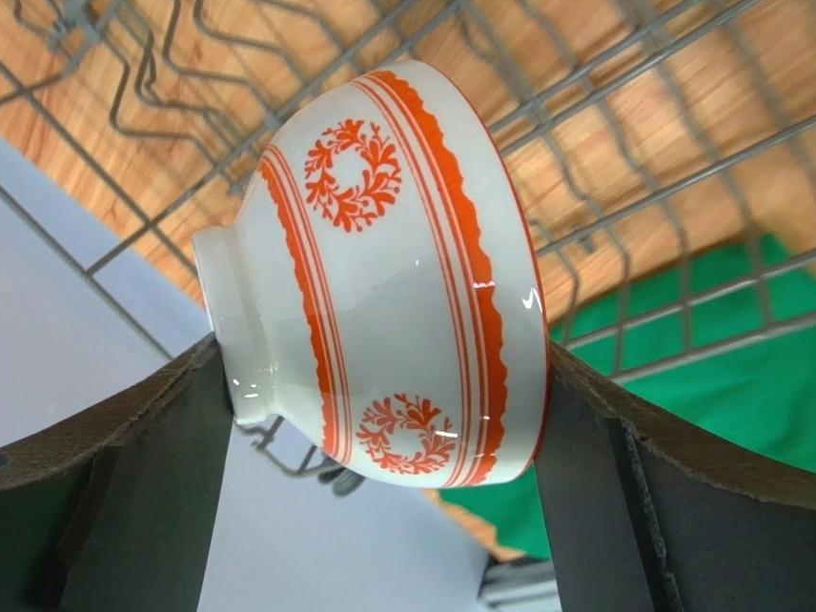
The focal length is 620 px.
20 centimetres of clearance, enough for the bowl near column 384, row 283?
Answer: yes
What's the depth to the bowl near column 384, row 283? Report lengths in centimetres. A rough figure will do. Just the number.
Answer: 12
